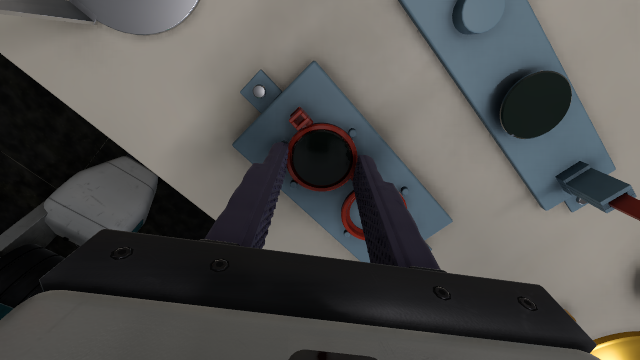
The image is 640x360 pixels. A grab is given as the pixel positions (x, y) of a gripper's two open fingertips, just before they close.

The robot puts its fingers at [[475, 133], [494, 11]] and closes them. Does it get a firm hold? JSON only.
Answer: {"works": false, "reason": "slips"}

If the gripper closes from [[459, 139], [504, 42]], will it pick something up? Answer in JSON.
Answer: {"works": false, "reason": "slips"}

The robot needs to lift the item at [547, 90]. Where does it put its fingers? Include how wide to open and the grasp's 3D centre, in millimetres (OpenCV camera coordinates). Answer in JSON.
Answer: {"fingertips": [[501, 147], [547, 52]], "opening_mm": 68, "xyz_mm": [147, -56, 200]}

